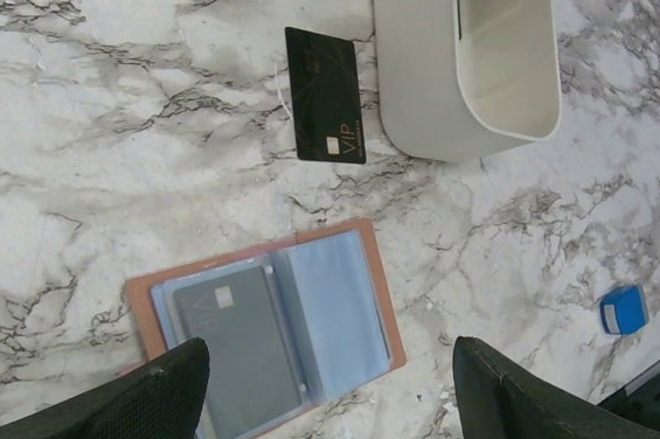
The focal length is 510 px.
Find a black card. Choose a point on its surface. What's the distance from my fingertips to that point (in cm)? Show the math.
Where the fingertips would meet: pixel (330, 348), depth ≈ 14.9 cm
Black card: pixel (320, 54), depth ≈ 33.0 cm
Ahead = object depth − fingertip depth = 33.0 − 14.9 = 18.1 cm
Right of the fingertips ≈ -1.5 cm
Down from the fingertips ≈ -17.0 cm
Distance = √(ahead² + right² + down²) = √(18.1² + (-1.5)² + (-17.0)²) = 24.9 cm
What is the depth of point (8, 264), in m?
0.227
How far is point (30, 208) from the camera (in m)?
0.233
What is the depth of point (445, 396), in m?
0.378
